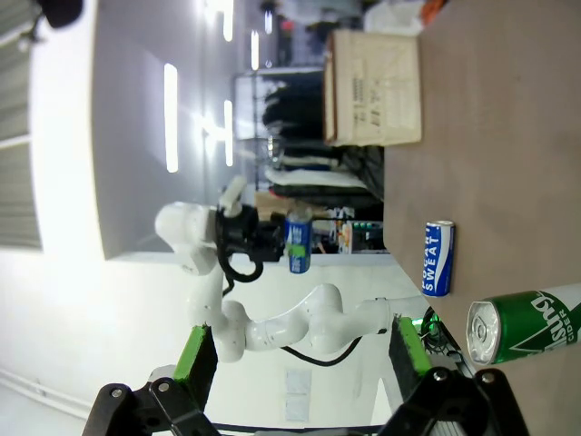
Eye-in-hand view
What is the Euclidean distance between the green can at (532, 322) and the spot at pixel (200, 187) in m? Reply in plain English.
The actual distance between the green can at (532, 322) and the spot at pixel (200, 187) is close to 3.64m.
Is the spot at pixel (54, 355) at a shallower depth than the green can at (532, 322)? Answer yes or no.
no
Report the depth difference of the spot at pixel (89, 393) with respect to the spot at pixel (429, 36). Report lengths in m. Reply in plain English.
Taking the spot at pixel (429, 36) as the reference, the spot at pixel (89, 393) is farther away by 1.55m.
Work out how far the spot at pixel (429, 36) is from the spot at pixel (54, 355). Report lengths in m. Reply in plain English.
As the crow flies, the spot at pixel (429, 36) to the spot at pixel (54, 355) is 3.10m.
